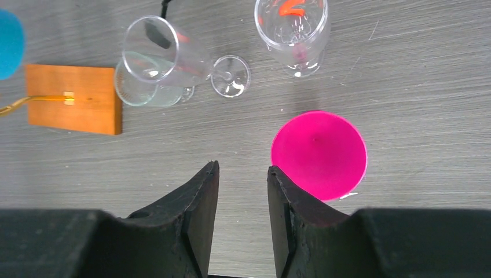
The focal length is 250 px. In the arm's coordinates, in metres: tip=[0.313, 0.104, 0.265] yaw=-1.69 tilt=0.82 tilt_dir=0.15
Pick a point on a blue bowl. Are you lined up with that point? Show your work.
Blue bowl: at (13, 40)
Going straight down, the gripper lands at: (268, 149)
Error right in the image ≈ -0.294 m
Error up in the image ≈ 0.116 m
Image right, in the arm's axes = (cos(yaw), sin(yaw)) = (cos(-1.69), sin(-1.69)) = (-0.119, -0.993)
Image up, in the arm's axes = (-sin(yaw), cos(yaw)) = (0.993, -0.119)
Move = error right × image right + error up × image up = -0.294 × (-0.119, -0.993) + 0.116 × (0.993, -0.119) = (0.150, 0.278) m
Goal = tip + move = (0.313, 0.104) + (0.150, 0.278) = (0.463, 0.382) m
Length of the move = √(0.150² + 0.278²) = 0.316 m
Lined up (within 0.02 m)? 0.316 ≥ 0.02, so no
